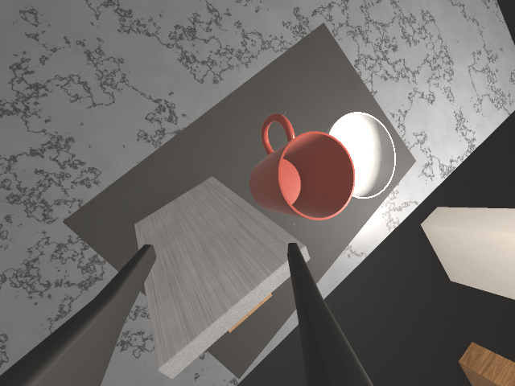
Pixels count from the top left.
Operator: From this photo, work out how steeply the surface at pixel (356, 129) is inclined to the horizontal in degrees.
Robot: 41 degrees
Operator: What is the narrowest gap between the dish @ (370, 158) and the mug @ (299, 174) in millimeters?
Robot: 30 mm
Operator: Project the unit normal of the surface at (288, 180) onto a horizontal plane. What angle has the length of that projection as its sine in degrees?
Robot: 0 degrees
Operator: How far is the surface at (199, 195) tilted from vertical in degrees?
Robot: 25 degrees
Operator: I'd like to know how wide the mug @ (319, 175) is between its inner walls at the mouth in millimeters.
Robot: 94 mm
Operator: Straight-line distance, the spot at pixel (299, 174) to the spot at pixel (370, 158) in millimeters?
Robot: 157 mm
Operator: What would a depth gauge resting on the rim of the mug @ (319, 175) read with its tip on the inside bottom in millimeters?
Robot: 116 mm
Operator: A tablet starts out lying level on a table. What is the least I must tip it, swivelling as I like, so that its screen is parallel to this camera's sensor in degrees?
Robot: 19 degrees
